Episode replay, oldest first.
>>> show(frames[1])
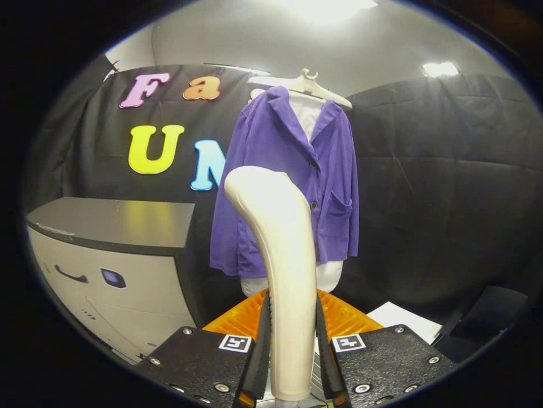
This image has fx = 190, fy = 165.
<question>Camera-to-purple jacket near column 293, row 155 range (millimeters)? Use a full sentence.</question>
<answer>Along the camera's viewing axis, the purple jacket near column 293, row 155 is 457 mm out.</answer>
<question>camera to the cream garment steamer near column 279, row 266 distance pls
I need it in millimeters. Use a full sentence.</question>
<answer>The cream garment steamer near column 279, row 266 is at a depth of 113 mm.</answer>
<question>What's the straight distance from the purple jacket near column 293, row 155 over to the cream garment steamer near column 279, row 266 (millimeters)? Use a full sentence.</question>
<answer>Measured point to point, the purple jacket near column 293, row 155 and the cream garment steamer near column 279, row 266 are 395 mm apart.</answer>
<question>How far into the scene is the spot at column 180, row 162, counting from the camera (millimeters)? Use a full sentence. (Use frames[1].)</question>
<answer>Along the camera's viewing axis, the spot at column 180, row 162 is 832 mm out.</answer>
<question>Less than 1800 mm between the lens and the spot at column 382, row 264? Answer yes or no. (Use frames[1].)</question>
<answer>yes</answer>
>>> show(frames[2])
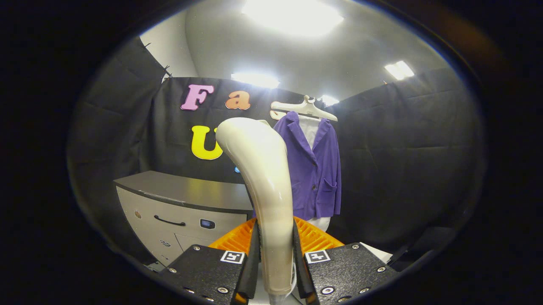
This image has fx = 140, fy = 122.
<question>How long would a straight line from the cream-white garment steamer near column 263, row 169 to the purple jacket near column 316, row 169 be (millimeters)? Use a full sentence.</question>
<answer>The direct distance between the cream-white garment steamer near column 263, row 169 and the purple jacket near column 316, row 169 works out to 547 mm.</answer>
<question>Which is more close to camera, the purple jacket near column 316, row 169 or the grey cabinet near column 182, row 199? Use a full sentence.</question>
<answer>Of the purple jacket near column 316, row 169 and the grey cabinet near column 182, row 199, the camera is closer to the grey cabinet.</answer>
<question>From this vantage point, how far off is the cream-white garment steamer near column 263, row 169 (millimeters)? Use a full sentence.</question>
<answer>The cream-white garment steamer near column 263, row 169 sits 111 mm from the camera.</answer>
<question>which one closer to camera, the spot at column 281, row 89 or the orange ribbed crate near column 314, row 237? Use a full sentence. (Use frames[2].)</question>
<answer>Of the two, the spot at column 281, row 89 and the orange ribbed crate near column 314, row 237, the one nearest the camera is the orange ribbed crate near column 314, row 237.</answer>
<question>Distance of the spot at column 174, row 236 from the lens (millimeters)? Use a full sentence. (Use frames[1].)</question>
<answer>Seen from the camera, the spot at column 174, row 236 lies at a depth of 243 mm.</answer>
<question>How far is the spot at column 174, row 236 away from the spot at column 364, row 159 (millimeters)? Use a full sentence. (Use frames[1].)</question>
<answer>The straight-line distance between the spot at column 174, row 236 and the spot at column 364, row 159 is 1003 mm.</answer>
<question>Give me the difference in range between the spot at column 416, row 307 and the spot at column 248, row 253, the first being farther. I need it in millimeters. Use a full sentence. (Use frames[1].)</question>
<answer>The depth of the spot at column 416, row 307 exceeds that of the spot at column 248, row 253 by 88 mm.</answer>
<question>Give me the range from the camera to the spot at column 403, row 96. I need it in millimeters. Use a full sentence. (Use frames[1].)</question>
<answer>Relative to the camera, the spot at column 403, row 96 sits at a depth of 642 mm.</answer>
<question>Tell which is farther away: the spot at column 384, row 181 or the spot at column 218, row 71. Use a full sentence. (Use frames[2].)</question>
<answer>Of the spot at column 384, row 181 and the spot at column 218, row 71, the more remote from the camera is the spot at column 218, row 71.</answer>
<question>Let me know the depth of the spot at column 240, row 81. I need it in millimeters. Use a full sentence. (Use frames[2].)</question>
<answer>In camera coordinates, the spot at column 240, row 81 has a depth of 1118 mm.</answer>
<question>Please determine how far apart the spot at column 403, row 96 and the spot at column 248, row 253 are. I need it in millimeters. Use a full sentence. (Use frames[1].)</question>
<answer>The distance from the spot at column 403, row 96 to the spot at column 248, row 253 is 1133 mm.</answer>
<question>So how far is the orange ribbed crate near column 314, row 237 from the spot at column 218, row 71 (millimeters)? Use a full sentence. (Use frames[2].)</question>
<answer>Measured point to point, the orange ribbed crate near column 314, row 237 and the spot at column 218, row 71 are 3221 mm apart.</answer>
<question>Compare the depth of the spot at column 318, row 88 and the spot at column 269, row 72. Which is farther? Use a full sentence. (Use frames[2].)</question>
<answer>Of the spot at column 318, row 88 and the spot at column 269, row 72, the more distant from the viewpoint is the spot at column 318, row 88.</answer>
